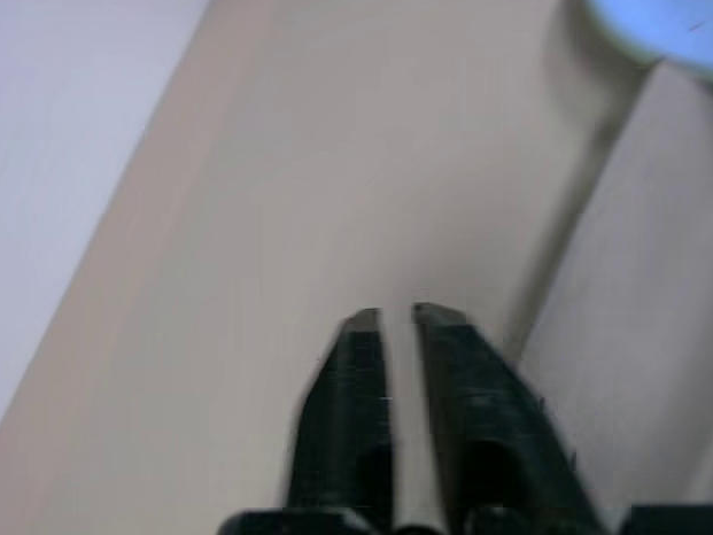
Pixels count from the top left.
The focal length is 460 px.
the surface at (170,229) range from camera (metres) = 0.35
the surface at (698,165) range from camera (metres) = 0.15
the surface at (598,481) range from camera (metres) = 0.14
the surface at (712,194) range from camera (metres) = 0.15
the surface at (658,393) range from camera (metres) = 0.14
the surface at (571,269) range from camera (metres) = 0.16
